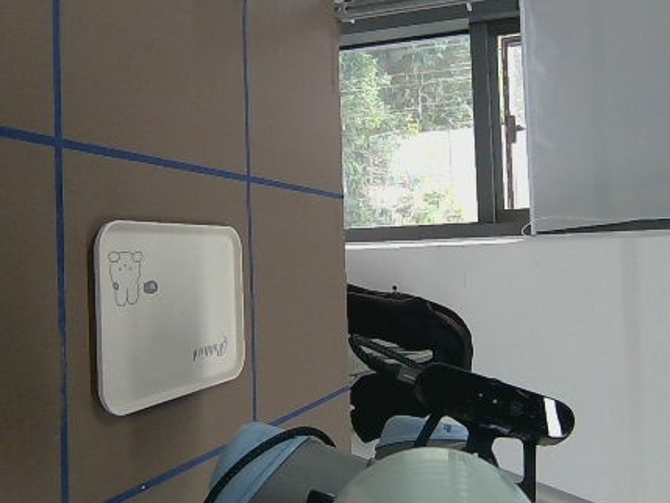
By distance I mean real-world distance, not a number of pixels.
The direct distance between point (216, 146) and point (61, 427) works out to 454 millimeters.
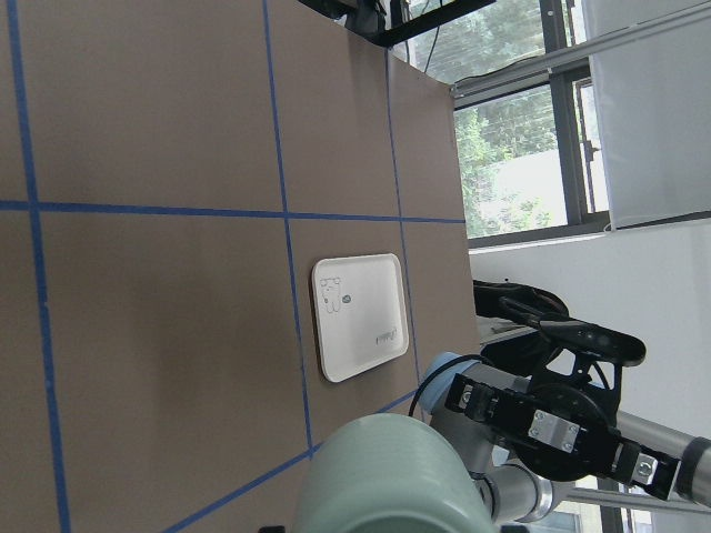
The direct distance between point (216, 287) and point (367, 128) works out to 546 millimeters.
